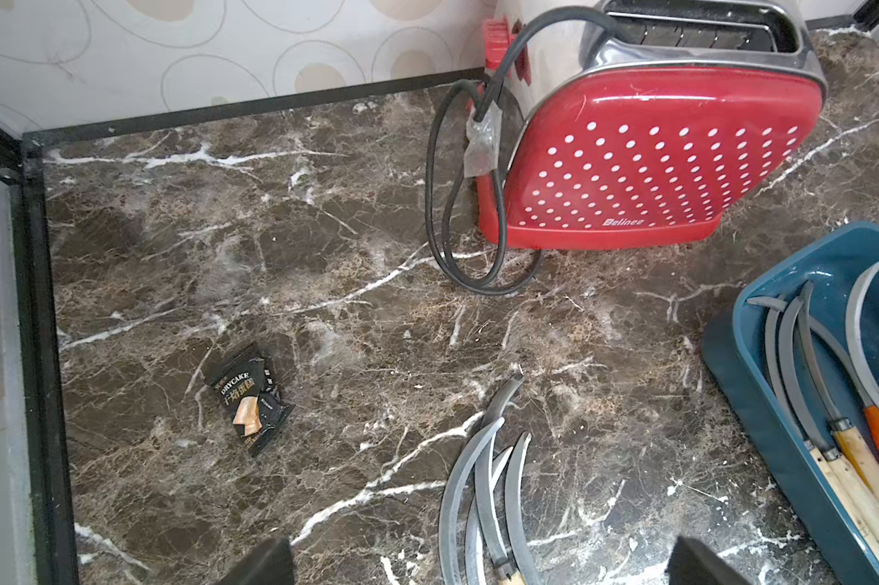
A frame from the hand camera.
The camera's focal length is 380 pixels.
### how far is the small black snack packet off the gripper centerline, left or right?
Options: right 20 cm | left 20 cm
left 20 cm

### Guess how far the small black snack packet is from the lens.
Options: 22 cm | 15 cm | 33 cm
33 cm

